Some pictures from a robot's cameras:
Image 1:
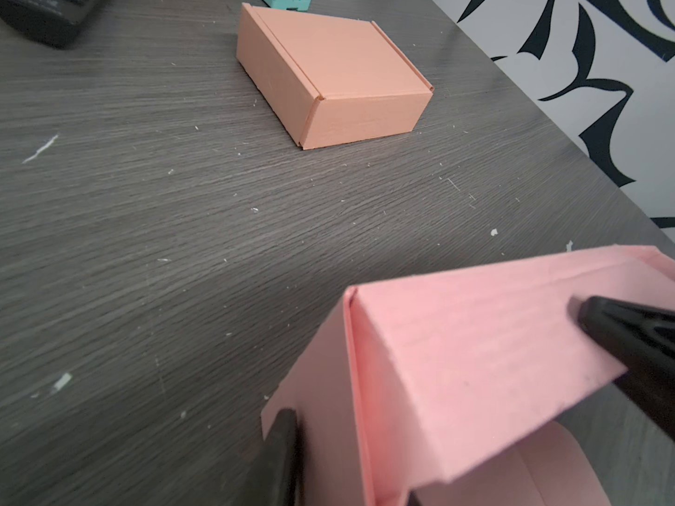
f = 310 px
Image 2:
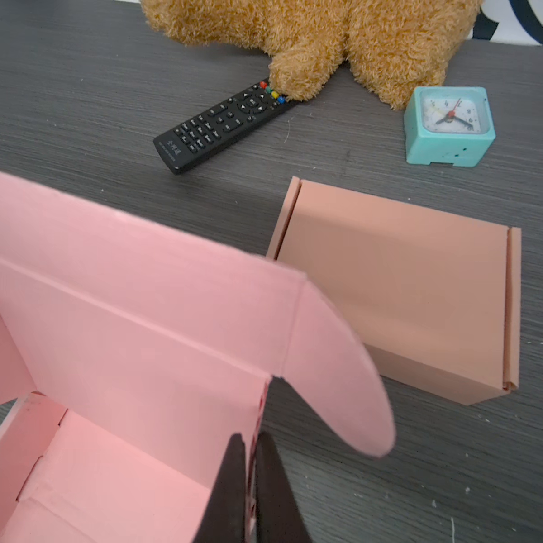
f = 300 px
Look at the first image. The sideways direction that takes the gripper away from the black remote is right.
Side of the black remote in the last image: left.
